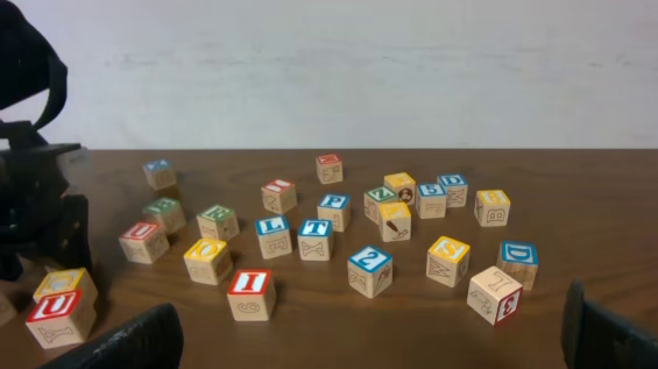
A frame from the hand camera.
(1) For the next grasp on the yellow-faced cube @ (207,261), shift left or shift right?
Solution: Left
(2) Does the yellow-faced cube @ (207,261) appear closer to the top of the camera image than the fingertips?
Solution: Yes
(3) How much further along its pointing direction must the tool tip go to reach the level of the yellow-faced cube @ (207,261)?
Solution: ~8.3 in
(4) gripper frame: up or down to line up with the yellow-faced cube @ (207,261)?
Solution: Down
